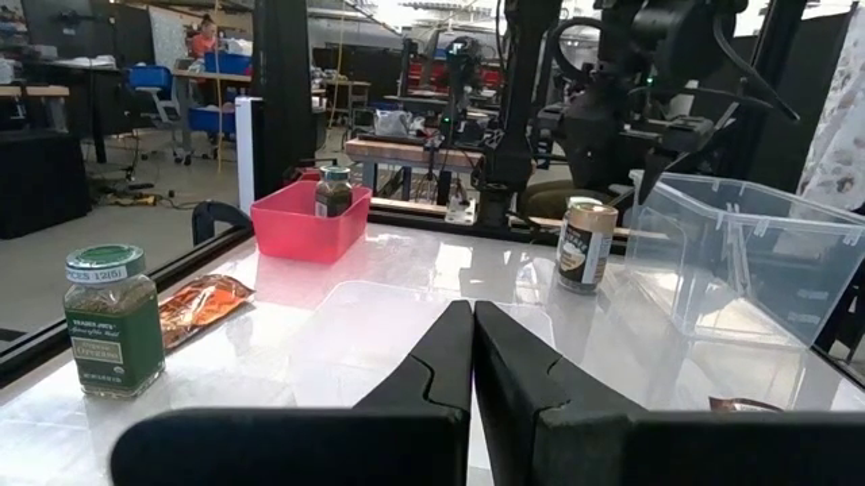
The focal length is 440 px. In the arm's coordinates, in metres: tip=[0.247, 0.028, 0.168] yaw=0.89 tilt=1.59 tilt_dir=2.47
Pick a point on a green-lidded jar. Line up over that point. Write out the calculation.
Green-lidded jar: pixel (110, 301)
Where the gripper would land: below the image
Error right in the image ≈ -0.228 m
Error up in the image ≈ 0.170 m
Image right, in the arm's axes = (cos(yaw), sin(yaw)) = (cos(0.89), sin(0.89)) = (0.629, 0.777)
Image up, in the arm's axes = (-sin(yaw), cos(yaw)) = (-0.777, 0.629)
Move = error right × image right + error up × image up = -0.228 × (0.629, 0.777) + 0.170 × (-0.777, 0.629) = (-0.276, -0.070) m
Target = tip + move = (0.247, 0.028) + (-0.276, -0.070) = (-0.029, -0.042) m
Distance to move = √((-0.276)² + (-0.070)²) = 0.285 m
Lined up already (within 0.02 m)? 0.285 ≥ 0.02, so no
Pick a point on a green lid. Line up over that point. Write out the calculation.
Green lid: pixel (103, 263)
Where the gripper would land: below the image
Error right in the image ≈ -0.229 m
Error up in the image ≈ 0.172 m
Image right, in the arm's axes = (cos(yaw), sin(yaw)) = (cos(0.89), sin(0.89)) = (0.629, 0.777)
Image up, in the arm's axes = (-sin(yaw), cos(yaw)) = (-0.777, 0.629)
Move = error right × image right + error up × image up = -0.229 × (0.629, 0.777) + 0.172 × (-0.777, 0.629) = (-0.278, -0.070) m
Target = tip + move = (0.247, 0.028) + (-0.278, -0.070) = (-0.031, -0.042) m
Distance to move = √((-0.278)² + (-0.070)²) = 0.287 m
Lined up already (within 0.02 m)? 0.287 ≥ 0.02, so no
